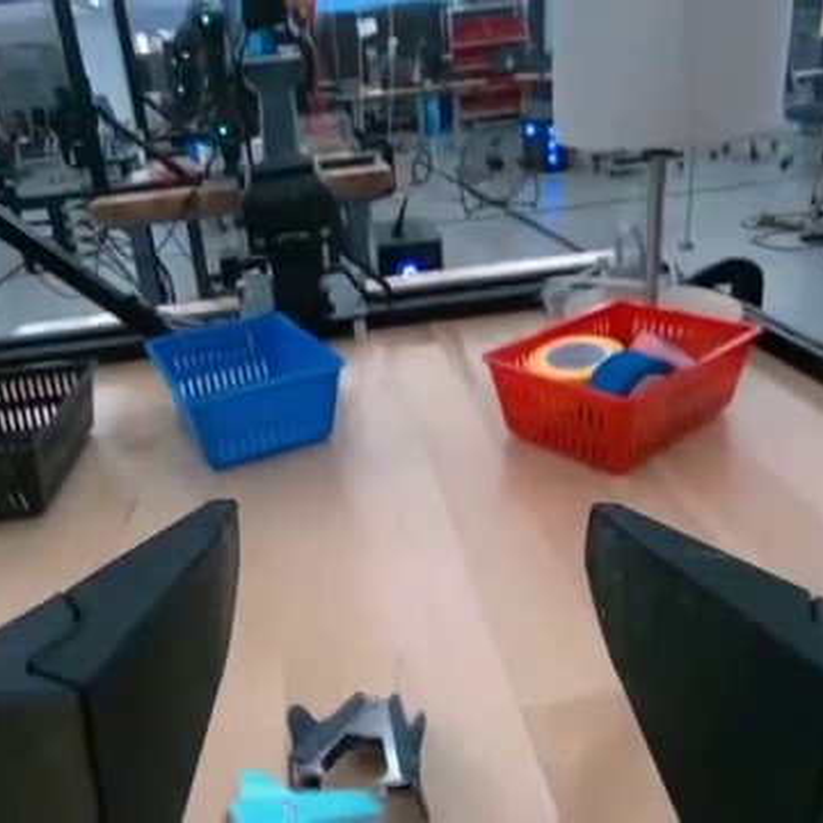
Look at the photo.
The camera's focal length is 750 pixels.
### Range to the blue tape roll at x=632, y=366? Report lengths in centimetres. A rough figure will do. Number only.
42

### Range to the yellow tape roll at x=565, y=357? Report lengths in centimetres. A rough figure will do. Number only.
48

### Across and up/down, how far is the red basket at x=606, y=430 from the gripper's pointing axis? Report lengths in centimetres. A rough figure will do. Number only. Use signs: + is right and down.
(13, 10)

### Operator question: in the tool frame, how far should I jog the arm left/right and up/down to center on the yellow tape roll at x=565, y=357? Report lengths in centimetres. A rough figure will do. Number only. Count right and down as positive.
(13, 8)

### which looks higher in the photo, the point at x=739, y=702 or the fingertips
the fingertips

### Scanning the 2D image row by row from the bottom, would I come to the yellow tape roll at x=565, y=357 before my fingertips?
no

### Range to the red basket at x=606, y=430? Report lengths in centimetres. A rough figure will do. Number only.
42

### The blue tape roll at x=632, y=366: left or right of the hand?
right

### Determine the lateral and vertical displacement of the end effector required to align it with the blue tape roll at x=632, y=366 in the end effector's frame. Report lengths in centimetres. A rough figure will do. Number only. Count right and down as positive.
(15, 7)

